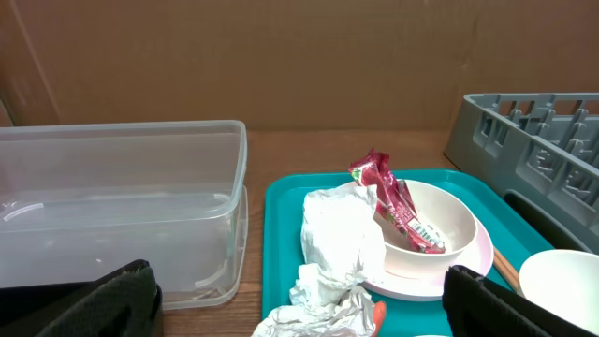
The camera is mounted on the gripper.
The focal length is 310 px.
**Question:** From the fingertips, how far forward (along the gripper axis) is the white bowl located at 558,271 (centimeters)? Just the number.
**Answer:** 8.7

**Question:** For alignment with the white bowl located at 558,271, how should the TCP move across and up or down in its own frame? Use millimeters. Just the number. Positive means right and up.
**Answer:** [181, -85]

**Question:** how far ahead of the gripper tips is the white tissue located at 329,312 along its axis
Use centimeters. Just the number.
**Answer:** 9.1

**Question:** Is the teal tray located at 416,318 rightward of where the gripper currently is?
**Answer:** yes

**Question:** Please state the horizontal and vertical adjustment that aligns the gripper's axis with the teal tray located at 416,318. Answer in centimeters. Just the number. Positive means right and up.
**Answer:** [10.1, -15.7]

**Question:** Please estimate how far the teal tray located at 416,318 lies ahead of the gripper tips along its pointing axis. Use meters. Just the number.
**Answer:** 0.106

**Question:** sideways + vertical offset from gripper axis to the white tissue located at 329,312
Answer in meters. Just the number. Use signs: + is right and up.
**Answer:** [0.023, -0.130]

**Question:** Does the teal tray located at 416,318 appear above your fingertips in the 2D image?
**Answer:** no

